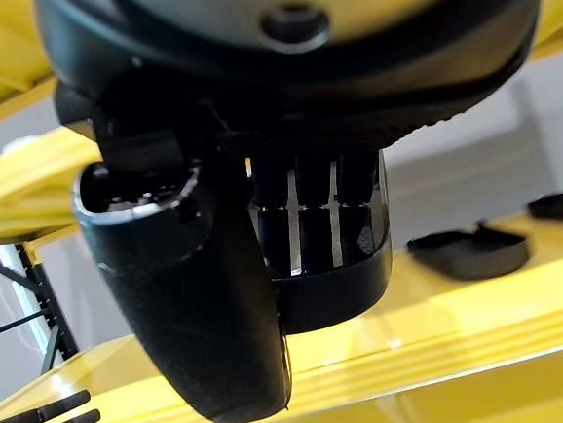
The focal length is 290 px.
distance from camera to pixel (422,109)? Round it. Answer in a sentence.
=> The depth is 9 centimetres.
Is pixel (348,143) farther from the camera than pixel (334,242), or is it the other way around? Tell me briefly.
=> Pixel (334,242), by depth.
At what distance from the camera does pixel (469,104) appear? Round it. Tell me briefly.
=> 9 centimetres, roughly.
